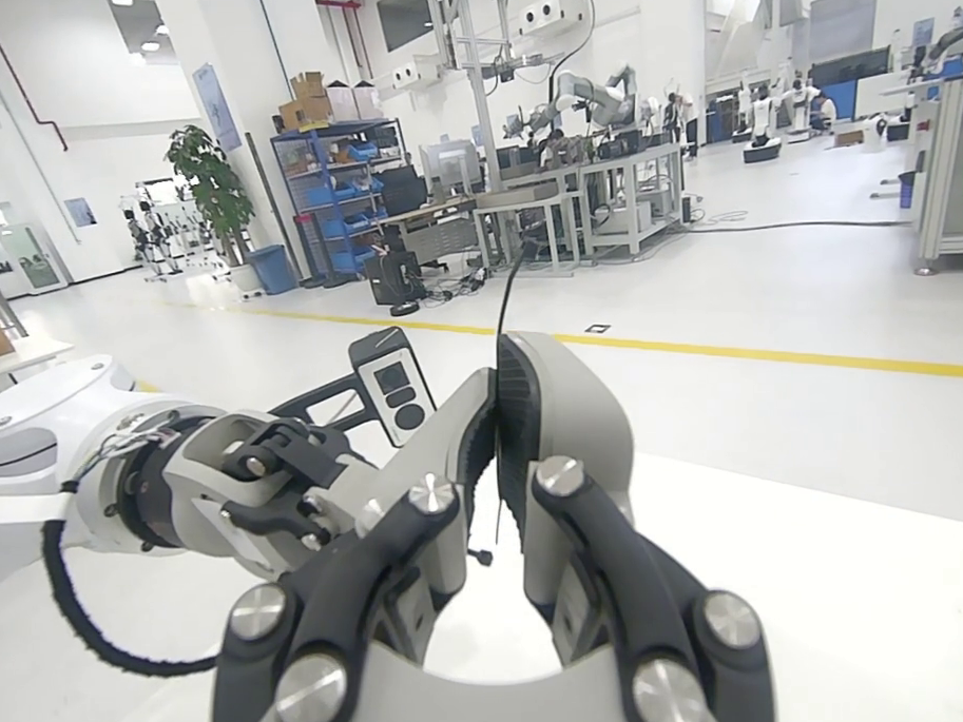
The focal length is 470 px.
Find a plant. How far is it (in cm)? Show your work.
Position in the image: (197, 157)
Edge pixels: (196, 205), (238, 178)
Size in pixels = sqrt((238 - 196)^2 + (205 - 178)^2) = 50 px
Real size: about 54.3 cm
Distance from the camera = focal length * real size / size in pixels = 470 * 54.3 / 50 = 510.4 cm
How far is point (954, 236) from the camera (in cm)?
239.3
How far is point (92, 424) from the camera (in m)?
0.229
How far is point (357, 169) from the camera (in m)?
4.791
